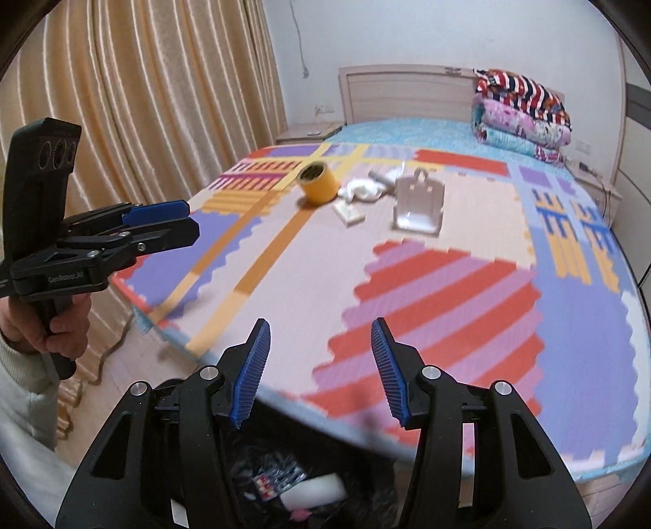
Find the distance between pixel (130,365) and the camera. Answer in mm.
approximately 995 millimetres
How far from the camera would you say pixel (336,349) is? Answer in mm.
approximately 188 millimetres
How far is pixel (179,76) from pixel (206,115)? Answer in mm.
approximately 362 millimetres
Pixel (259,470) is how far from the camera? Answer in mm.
approximately 307 millimetres
